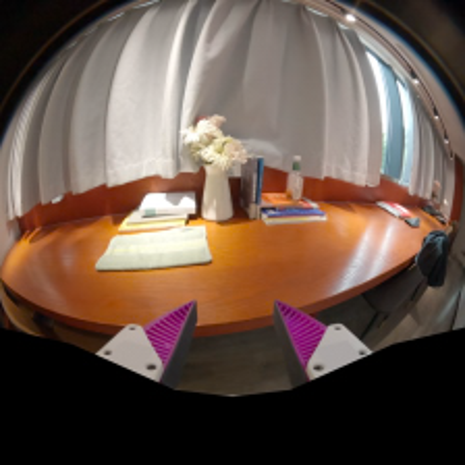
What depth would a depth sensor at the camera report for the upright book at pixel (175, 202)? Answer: 27.3 inches
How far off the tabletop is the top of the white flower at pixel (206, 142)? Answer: 14.6 inches
